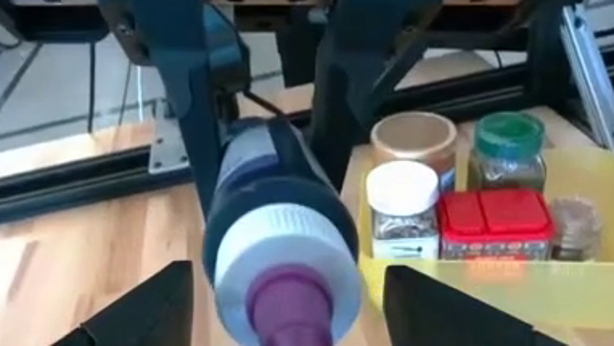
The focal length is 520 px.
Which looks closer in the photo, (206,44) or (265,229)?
(265,229)

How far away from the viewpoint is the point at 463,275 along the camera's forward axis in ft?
1.14

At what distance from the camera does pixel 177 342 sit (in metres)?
0.09

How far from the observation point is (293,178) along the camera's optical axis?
112 mm

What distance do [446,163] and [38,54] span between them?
3960mm

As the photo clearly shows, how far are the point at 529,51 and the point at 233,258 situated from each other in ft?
1.87

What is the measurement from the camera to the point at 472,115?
1.967 ft

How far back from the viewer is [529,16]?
19.0 centimetres

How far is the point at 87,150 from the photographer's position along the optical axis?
0.65 metres

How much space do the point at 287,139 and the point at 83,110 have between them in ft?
9.48

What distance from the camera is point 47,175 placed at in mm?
593

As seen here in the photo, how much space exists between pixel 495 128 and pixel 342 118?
251 millimetres

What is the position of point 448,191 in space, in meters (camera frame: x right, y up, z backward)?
(0.094, -0.014, -0.370)

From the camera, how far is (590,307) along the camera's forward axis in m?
0.35

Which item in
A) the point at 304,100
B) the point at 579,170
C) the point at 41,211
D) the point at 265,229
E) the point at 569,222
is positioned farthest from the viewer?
the point at 304,100

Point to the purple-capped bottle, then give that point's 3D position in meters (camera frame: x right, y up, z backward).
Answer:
[278,245], at (-0.005, -0.013, -0.094)

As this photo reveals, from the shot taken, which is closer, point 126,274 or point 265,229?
point 265,229

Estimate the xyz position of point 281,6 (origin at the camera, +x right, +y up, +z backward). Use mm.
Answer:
(-9, 58, -186)
